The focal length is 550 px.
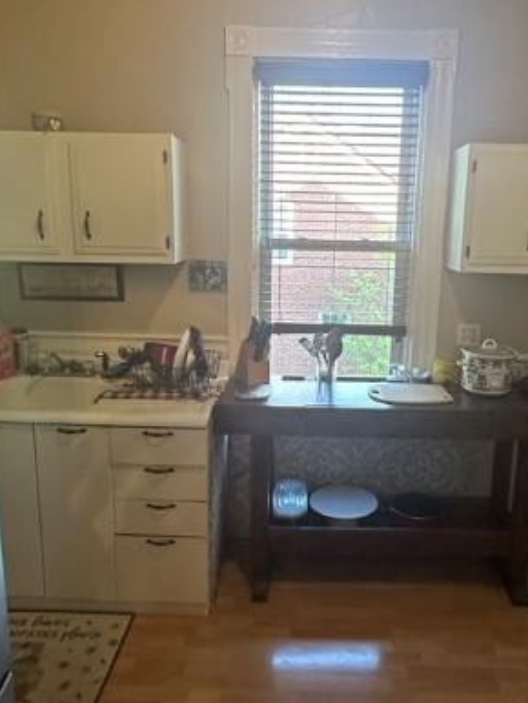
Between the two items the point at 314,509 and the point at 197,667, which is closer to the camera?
the point at 197,667

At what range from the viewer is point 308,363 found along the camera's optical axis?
279cm

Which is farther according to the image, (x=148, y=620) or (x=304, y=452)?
(x=304, y=452)

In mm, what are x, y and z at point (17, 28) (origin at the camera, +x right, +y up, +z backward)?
(-1097, 1465, -2525)

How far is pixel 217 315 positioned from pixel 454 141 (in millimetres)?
1404

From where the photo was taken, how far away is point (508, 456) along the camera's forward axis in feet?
8.48

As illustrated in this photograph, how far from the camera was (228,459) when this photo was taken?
2.78 metres

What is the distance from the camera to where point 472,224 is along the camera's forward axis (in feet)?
7.54

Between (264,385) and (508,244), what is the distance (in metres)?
1.24

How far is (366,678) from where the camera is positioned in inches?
79.8

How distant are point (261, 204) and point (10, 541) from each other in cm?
183

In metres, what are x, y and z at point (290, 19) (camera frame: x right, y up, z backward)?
(0.13, 1.50, -2.41)

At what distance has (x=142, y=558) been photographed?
92.9 inches

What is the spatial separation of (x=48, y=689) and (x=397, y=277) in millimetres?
2202

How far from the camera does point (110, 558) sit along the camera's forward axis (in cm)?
237

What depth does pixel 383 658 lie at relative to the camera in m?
2.11

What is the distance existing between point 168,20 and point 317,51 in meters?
0.69

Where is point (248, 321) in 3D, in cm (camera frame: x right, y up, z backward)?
(-6, 16, -272)

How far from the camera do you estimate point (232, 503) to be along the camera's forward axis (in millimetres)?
2845

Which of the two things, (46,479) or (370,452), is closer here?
(46,479)

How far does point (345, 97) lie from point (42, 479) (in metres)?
2.15
